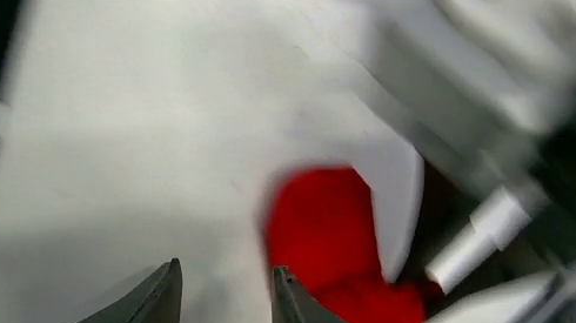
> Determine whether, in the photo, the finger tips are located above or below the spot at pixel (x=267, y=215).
The finger tips appear below the spot at pixel (x=267, y=215) in the photo.
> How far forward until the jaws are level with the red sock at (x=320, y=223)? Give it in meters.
Projected onto the approach axis, the distance from the fingertips to the red sock at (x=320, y=223) comes to 0.053 m.
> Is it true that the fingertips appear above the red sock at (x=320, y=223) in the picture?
No.
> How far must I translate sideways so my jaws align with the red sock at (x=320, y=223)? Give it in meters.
The off-center distance of the red sock at (x=320, y=223) from the gripper centerline is 0.040 m to the right.
